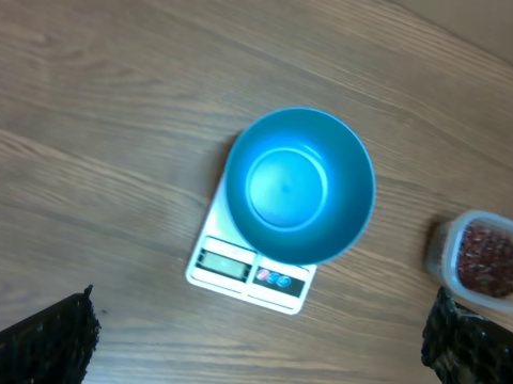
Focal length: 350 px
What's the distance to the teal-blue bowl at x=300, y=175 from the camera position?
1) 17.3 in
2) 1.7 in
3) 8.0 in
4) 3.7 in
1
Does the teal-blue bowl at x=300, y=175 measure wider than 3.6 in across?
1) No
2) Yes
2
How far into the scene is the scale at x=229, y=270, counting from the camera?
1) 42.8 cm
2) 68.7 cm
1
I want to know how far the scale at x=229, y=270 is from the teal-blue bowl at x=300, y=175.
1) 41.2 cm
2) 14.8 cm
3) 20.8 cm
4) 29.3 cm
2
